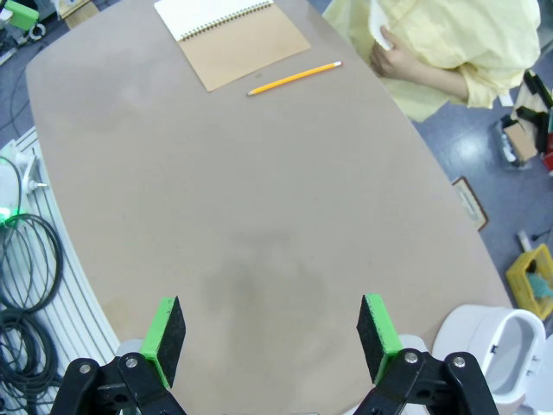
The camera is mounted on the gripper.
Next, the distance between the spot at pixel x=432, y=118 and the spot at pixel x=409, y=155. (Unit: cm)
131.5 cm
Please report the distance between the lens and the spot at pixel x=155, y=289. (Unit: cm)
42.9 cm
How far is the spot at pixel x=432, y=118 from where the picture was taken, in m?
1.550 m
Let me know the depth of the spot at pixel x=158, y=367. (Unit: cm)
9.8 cm
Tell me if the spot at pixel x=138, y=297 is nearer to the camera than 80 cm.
Yes
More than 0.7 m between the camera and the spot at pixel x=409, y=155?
No
